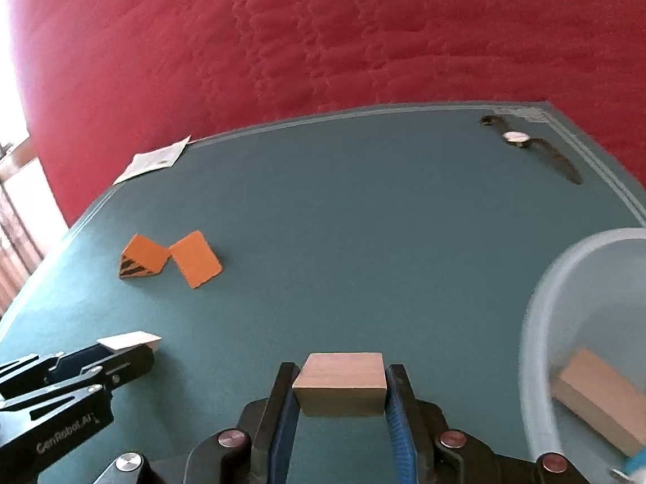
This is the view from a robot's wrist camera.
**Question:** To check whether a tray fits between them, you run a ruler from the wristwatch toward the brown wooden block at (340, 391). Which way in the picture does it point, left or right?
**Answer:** Left.

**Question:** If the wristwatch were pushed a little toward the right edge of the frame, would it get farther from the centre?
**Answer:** Yes.

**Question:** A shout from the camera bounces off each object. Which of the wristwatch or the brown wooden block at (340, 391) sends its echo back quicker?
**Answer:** The brown wooden block.

